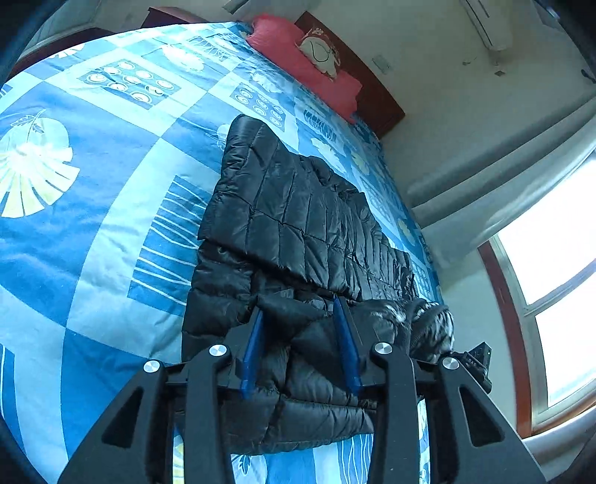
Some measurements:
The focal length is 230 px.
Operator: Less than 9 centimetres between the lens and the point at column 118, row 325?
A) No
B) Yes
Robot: A)
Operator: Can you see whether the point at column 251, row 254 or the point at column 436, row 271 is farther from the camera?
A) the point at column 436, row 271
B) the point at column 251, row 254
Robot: A)
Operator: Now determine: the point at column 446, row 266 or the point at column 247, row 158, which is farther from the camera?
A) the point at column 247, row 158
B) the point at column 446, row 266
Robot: B)
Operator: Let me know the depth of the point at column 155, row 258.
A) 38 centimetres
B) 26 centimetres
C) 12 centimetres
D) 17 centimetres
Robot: D)
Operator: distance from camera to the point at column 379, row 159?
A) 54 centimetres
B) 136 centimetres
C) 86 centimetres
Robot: B)
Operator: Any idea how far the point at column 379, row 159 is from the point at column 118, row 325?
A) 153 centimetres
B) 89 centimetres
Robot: A)
